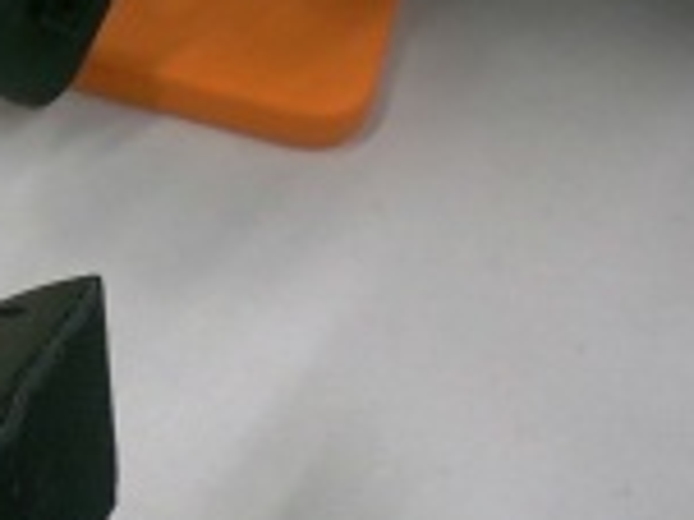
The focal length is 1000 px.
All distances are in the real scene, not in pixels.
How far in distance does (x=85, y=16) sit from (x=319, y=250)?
2.41 inches

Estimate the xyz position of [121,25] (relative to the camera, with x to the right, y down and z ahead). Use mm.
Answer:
(-46, -48, 210)

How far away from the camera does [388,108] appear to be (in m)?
0.225

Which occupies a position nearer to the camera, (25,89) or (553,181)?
(25,89)

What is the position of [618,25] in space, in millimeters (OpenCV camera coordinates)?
(69, -59, 259)

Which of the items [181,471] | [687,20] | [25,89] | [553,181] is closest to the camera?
[181,471]

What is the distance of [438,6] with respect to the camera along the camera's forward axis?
0.250 m

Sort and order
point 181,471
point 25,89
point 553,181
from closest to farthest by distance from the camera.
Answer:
point 181,471 → point 25,89 → point 553,181

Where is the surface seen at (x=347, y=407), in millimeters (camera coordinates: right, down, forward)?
(0, 26, 177)

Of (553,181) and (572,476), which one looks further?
(553,181)

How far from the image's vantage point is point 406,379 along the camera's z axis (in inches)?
7.21

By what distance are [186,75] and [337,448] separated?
83 millimetres

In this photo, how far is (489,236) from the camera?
208 mm

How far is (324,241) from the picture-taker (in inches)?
7.84

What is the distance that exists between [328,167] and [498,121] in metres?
0.044

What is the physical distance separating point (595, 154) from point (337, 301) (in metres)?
0.076

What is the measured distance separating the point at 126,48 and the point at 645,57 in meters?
0.129

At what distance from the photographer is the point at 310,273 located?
0.636ft

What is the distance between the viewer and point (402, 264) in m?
0.199

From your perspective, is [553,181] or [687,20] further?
[687,20]

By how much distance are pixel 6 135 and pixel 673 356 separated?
0.140 m

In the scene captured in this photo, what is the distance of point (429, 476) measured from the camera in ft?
0.564

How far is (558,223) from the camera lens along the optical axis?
8.43 inches
